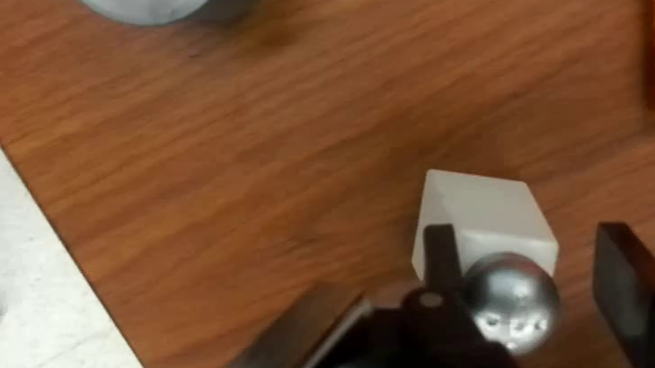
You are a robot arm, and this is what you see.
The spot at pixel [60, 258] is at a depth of 106 centimeters.
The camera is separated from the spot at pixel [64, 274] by 106 centimeters.
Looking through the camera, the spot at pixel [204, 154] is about 23 centimeters away.
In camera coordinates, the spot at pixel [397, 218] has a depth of 23 centimeters.
